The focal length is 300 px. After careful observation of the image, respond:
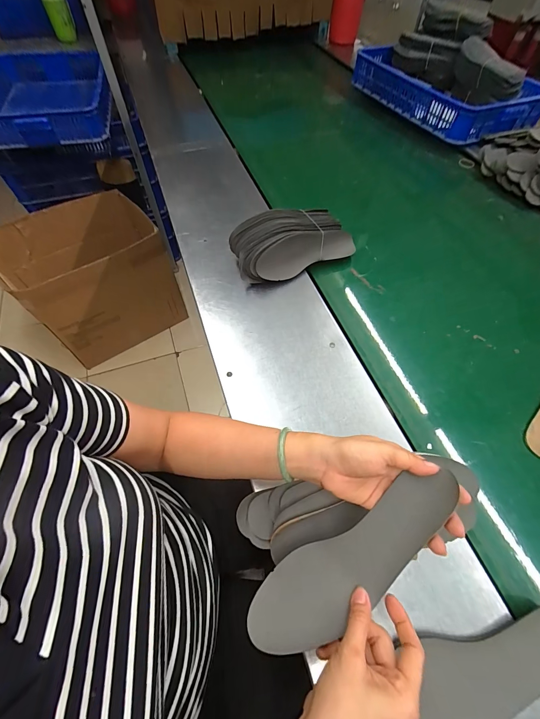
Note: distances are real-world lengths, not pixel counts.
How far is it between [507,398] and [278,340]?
0.416 meters

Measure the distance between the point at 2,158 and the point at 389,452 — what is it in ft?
5.924

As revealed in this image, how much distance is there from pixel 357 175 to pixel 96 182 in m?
1.137

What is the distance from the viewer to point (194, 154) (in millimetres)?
945

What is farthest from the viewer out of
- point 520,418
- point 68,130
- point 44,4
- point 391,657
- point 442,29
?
point 44,4

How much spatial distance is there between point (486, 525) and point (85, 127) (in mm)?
1530

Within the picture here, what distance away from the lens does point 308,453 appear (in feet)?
1.035

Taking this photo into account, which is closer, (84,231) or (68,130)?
(68,130)

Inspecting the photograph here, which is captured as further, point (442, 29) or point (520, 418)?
point (442, 29)

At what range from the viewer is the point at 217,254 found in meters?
0.680

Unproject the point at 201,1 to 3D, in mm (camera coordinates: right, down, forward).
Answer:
(-272, -1429, 1176)

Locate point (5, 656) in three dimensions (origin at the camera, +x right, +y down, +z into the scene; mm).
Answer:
(-130, 146, 145)

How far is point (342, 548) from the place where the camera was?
1.049 ft

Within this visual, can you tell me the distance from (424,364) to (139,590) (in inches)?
21.22

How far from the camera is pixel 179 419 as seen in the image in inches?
14.98

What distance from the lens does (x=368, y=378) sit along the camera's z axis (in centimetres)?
51.2

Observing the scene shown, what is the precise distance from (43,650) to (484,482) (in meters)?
0.537

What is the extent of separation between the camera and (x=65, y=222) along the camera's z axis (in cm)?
122.3

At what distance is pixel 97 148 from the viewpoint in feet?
3.857

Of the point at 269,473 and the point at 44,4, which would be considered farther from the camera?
the point at 44,4

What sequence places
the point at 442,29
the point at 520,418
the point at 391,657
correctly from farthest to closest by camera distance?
the point at 442,29
the point at 520,418
the point at 391,657

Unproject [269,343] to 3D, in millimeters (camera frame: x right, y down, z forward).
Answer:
(-1, -29, 551)

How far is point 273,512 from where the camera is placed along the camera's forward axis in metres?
0.380
